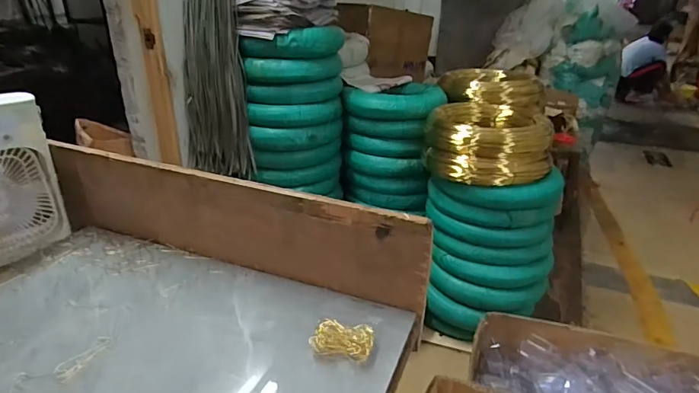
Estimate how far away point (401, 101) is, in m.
1.817
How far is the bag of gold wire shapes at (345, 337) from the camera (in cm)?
55.7
